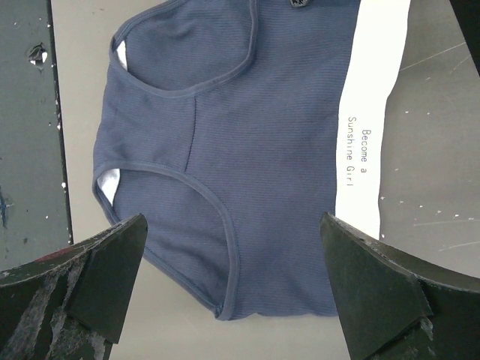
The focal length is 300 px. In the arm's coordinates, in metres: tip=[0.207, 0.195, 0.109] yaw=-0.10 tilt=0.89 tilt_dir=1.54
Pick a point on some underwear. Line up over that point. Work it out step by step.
Underwear: at (223, 120)
Spot straight below the gripper: (244, 208)
Error right in the image: about -0.018 m
Error up in the image: about 0.075 m
Image right, in the arm's axes = (cos(yaw), sin(yaw)) = (cos(-0.10), sin(-0.10)) = (0.995, -0.100)
Image up, in the arm's axes = (-sin(yaw), cos(yaw)) = (0.100, 0.995)
Move = error right * image right + error up * image up = -0.018 * (0.995, -0.100) + 0.075 * (0.100, 0.995) = (-0.010, 0.076) m
New position = tip + move = (0.207, 0.195) + (-0.010, 0.076) = (0.197, 0.271) m
Length of the move = sqrt((-0.010)^2 + 0.076^2) = 0.077 m
Lined up before moving (within 0.02 m)? 0.077 >= 0.02, so no
